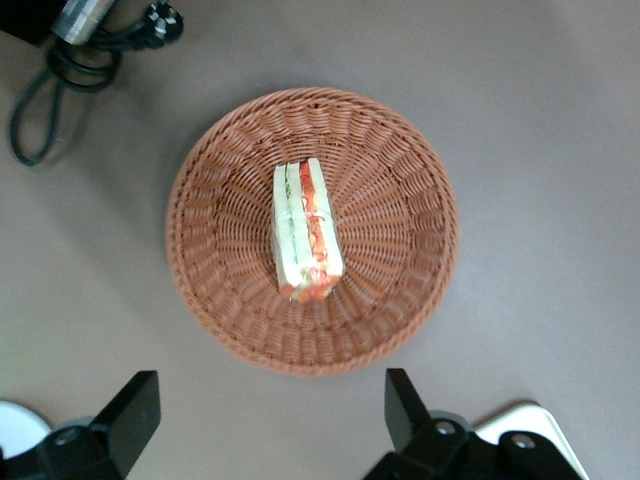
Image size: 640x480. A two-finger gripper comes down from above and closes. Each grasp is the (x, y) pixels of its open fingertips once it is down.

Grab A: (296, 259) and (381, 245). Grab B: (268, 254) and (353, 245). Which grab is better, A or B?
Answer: B

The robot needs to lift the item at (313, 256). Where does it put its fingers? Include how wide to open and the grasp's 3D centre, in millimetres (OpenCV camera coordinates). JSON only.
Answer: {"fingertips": [[269, 241], [348, 237]], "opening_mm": 72, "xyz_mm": [-12, -5, 355]}

